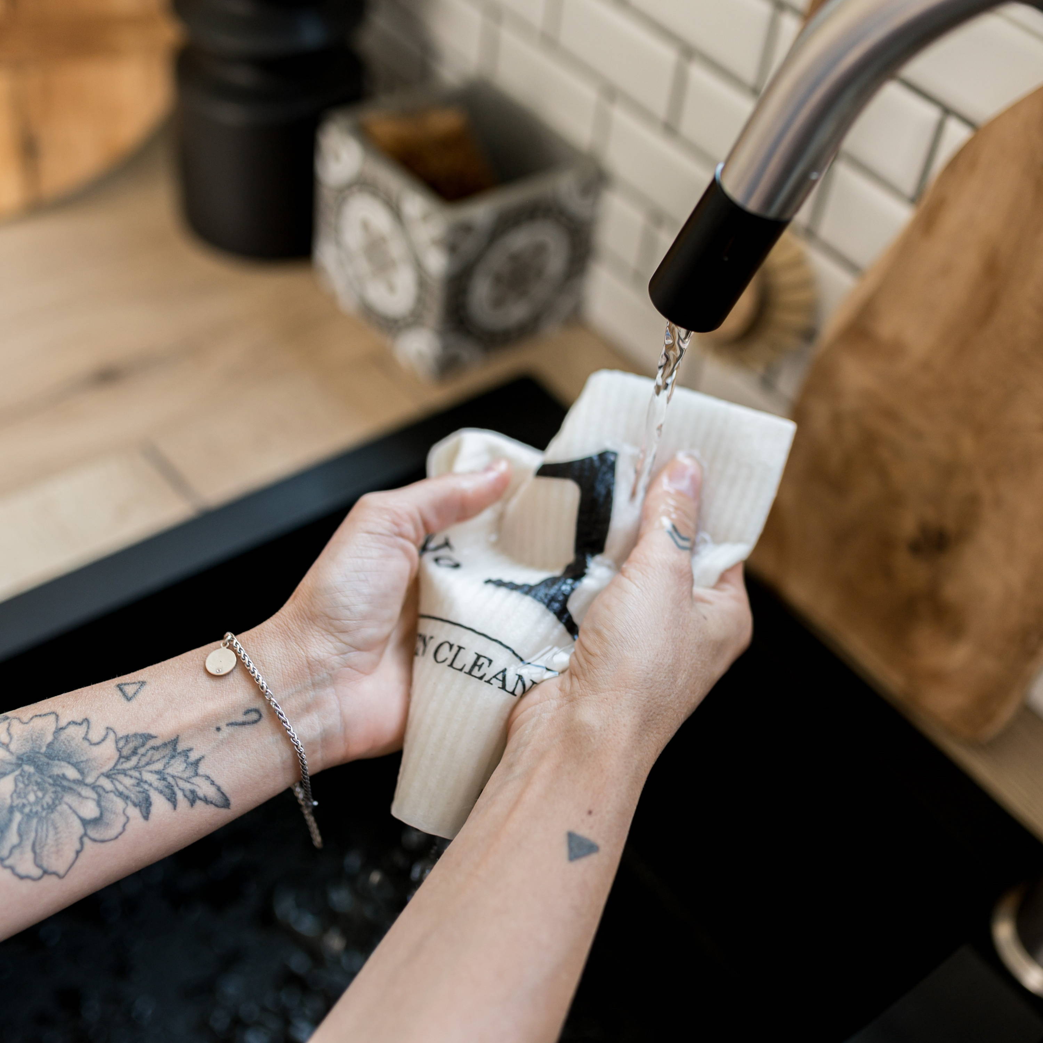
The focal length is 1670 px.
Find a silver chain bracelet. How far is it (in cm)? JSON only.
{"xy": [302, 758], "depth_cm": 62.5}
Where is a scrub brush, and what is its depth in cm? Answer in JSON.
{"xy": [769, 311], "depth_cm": 73.2}
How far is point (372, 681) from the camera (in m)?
0.646
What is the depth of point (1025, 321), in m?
0.621
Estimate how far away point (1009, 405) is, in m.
0.640
